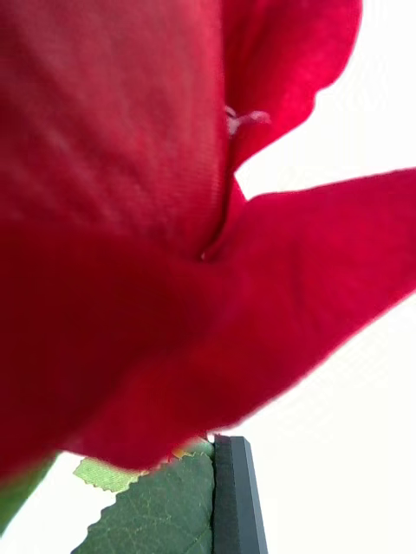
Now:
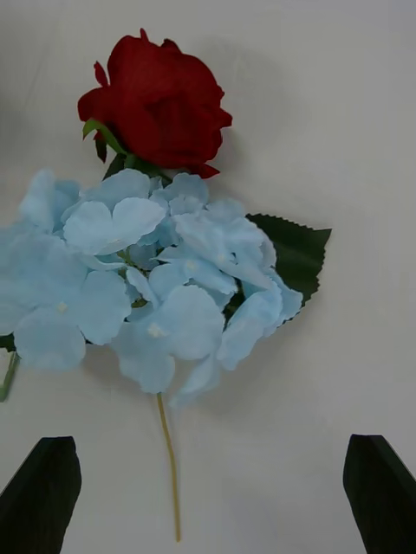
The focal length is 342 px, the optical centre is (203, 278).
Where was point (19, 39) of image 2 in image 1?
out of view
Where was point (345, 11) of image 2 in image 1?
out of view
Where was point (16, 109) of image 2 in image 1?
out of view
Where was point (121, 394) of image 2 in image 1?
out of view
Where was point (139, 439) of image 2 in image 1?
out of view
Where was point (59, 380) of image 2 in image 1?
out of view
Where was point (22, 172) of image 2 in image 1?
out of view
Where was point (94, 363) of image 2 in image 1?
out of view
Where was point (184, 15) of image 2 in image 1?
out of view
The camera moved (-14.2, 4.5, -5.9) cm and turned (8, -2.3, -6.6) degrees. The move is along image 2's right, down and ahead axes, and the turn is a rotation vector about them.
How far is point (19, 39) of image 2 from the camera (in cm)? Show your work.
In image 1: out of view, so can't triangulate
Estimated depth ~ 26.3 cm
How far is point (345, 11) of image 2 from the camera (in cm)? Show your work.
In image 1: out of view, so can't triangulate
Estimated depth ~ 20.9 cm
